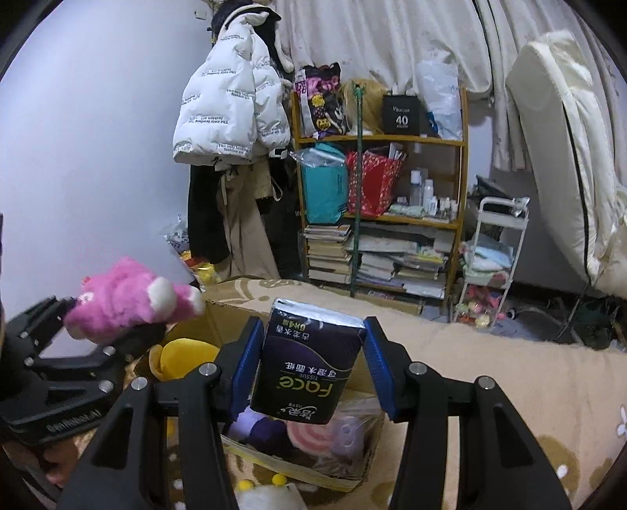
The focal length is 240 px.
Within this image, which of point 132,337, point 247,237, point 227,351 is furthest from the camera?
point 247,237

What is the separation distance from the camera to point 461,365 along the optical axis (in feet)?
0.980

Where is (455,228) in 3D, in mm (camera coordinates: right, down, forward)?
(560, -128, 827)

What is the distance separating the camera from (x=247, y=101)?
27.34 inches

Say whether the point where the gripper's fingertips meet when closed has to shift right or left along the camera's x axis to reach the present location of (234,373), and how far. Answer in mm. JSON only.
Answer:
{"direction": "left", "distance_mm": 28}

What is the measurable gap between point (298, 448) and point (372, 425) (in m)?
0.074

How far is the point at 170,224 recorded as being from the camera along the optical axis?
42.15 inches

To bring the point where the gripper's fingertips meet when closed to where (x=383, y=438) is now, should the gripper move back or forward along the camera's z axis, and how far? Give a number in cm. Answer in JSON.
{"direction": "forward", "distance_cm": 9.3}

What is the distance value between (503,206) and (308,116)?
2.621 feet

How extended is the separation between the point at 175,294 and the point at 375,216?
0.914 meters

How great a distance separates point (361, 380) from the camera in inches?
10.48

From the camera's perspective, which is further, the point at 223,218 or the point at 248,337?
the point at 223,218

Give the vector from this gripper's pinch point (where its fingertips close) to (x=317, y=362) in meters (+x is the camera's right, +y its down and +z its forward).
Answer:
(0.001, 0.011, -0.024)

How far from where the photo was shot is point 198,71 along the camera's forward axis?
622 mm

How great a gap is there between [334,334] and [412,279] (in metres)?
1.024

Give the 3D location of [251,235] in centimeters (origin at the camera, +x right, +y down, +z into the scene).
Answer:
(-28.3, -11.5, 110.1)

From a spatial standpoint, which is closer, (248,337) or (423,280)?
(248,337)

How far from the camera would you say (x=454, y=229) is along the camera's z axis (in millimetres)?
884

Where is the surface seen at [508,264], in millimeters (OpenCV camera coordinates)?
(720, 13, 674)

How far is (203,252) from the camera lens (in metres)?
1.036

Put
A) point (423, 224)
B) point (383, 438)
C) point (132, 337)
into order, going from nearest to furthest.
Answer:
1. point (132, 337)
2. point (383, 438)
3. point (423, 224)

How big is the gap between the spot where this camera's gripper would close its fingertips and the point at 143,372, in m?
0.211

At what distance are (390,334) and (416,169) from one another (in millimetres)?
806

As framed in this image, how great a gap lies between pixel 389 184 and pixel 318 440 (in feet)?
2.982

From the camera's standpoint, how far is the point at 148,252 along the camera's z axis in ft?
3.287

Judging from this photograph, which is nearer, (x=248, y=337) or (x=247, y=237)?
(x=248, y=337)

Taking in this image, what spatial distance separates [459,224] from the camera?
0.812 meters
